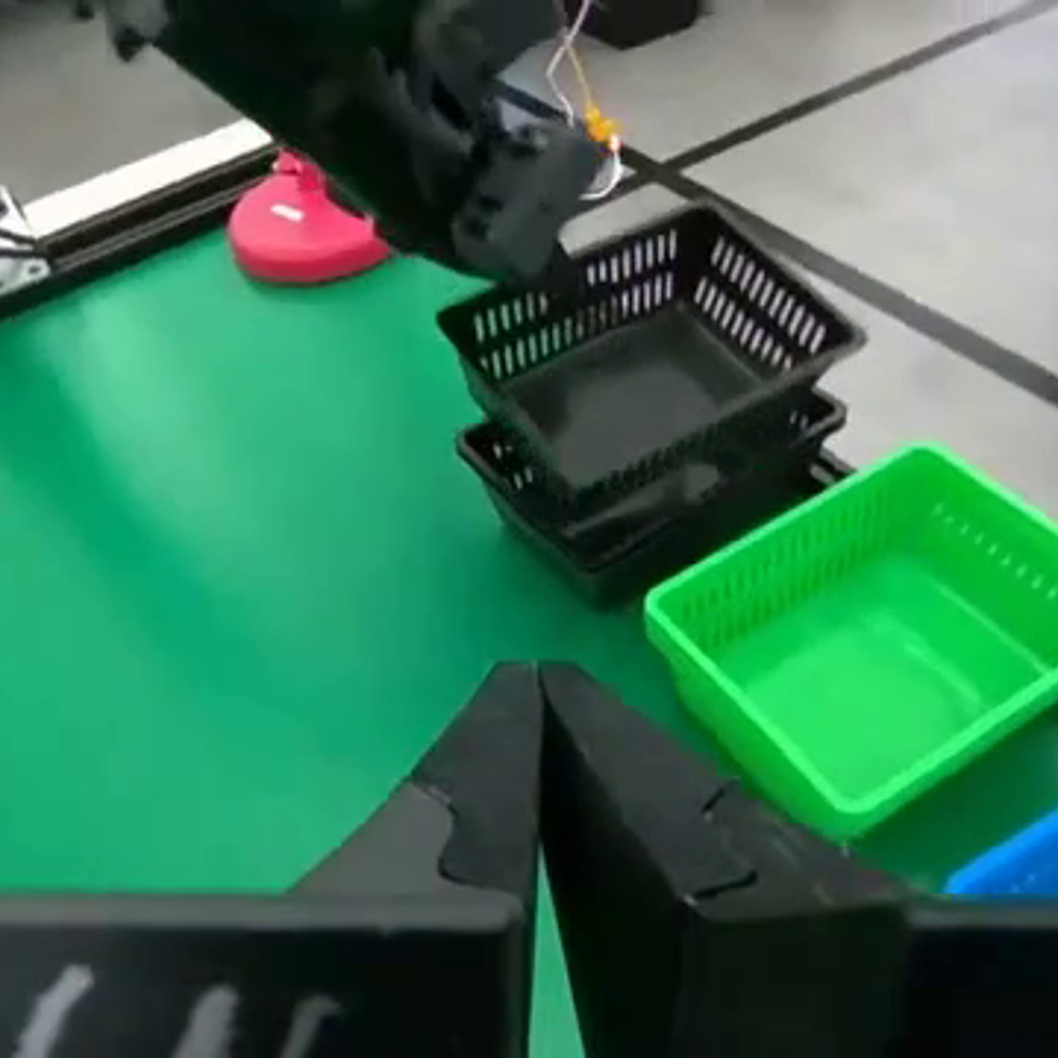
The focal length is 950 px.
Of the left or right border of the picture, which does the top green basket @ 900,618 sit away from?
left
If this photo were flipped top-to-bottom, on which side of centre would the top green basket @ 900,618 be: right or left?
right
